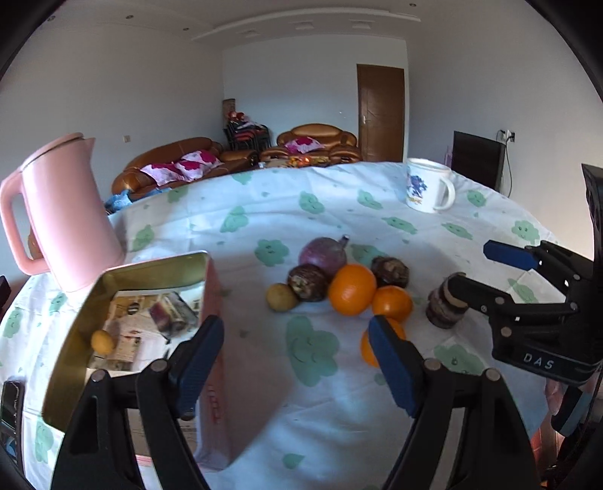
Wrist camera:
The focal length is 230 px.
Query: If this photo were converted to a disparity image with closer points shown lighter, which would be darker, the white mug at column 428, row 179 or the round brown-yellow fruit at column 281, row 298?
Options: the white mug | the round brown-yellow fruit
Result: the white mug
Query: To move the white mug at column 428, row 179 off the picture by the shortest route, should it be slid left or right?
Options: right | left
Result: right
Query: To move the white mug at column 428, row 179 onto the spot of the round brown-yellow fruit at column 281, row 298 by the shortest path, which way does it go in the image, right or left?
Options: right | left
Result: left
